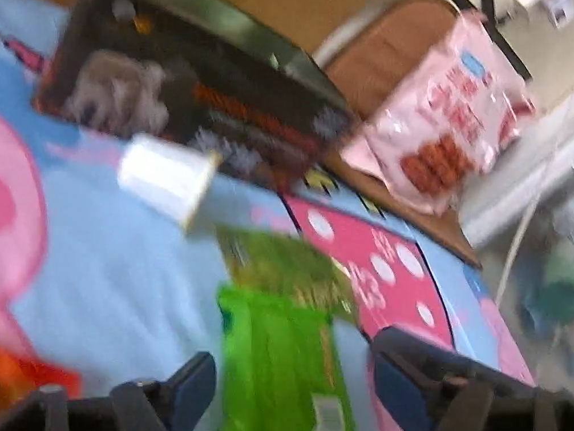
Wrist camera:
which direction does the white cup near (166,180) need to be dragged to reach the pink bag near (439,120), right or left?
Right.
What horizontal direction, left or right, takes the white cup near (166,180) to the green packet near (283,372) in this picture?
Right.
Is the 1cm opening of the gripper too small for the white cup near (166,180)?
Yes.
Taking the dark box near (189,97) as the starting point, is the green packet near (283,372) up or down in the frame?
Down.
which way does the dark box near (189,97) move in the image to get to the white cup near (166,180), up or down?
Down.
